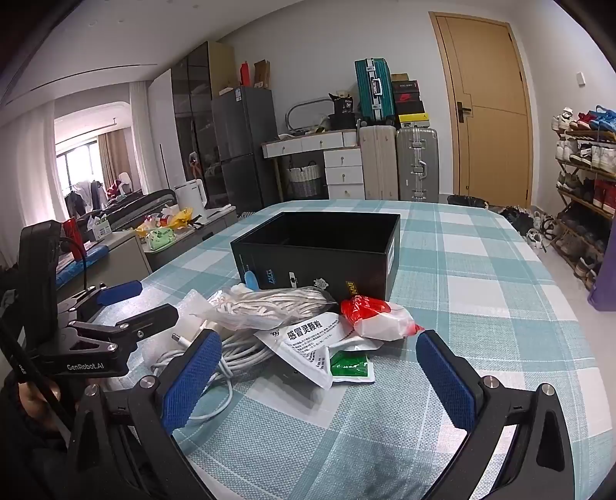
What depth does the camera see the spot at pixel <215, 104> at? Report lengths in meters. 1.98 m
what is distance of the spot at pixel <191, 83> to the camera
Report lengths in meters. 1.95 m
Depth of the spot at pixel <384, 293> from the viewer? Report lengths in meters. 0.21 m
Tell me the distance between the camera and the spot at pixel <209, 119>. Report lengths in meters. 2.18 m
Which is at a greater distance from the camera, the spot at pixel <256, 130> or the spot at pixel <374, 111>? the spot at pixel <256, 130>
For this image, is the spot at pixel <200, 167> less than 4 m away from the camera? yes
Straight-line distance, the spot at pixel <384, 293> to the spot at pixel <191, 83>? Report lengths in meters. 3.35 m
